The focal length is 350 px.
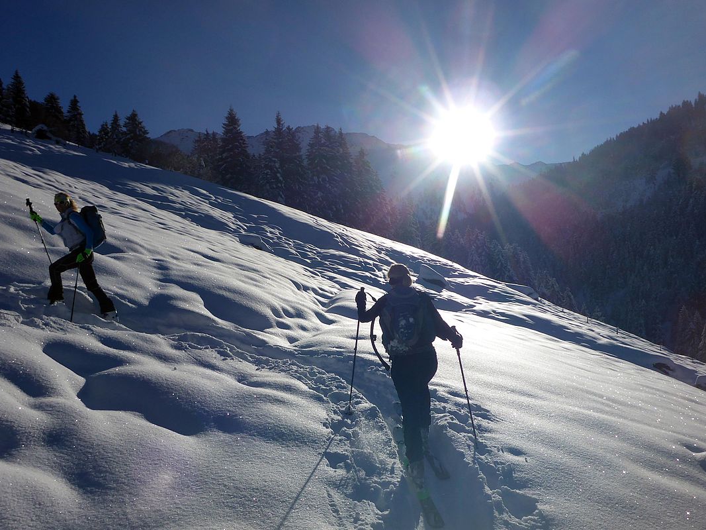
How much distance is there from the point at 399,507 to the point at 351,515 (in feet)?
1.47

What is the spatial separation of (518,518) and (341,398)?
2.11 metres

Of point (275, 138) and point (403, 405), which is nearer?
point (403, 405)

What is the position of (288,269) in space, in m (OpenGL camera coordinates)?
(-2.26, -0.17, -12.17)

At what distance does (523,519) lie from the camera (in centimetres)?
276

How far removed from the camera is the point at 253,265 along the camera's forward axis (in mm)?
10561

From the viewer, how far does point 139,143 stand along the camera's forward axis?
118 ft

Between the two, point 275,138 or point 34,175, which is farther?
point 275,138

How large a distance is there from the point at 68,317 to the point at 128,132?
39.4 metres

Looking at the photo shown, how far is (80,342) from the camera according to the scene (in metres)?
4.11

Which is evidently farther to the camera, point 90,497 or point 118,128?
point 118,128

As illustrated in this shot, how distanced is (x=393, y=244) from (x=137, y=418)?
2316 cm

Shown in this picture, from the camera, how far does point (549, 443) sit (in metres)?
3.62

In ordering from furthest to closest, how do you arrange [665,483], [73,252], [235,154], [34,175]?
1. [235,154]
2. [34,175]
3. [73,252]
4. [665,483]

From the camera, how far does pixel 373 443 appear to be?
3570 mm

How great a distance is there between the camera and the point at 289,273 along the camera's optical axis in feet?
38.1

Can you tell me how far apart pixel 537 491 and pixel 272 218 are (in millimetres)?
18851

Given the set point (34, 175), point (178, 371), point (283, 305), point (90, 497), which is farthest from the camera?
point (34, 175)

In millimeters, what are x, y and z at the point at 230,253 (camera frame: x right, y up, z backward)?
(-4065, 384, -11447)

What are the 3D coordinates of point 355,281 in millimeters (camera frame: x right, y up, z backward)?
(95, -668, -14391)

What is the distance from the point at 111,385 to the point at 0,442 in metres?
1.08

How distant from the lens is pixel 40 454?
2.40 metres

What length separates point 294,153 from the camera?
128 feet
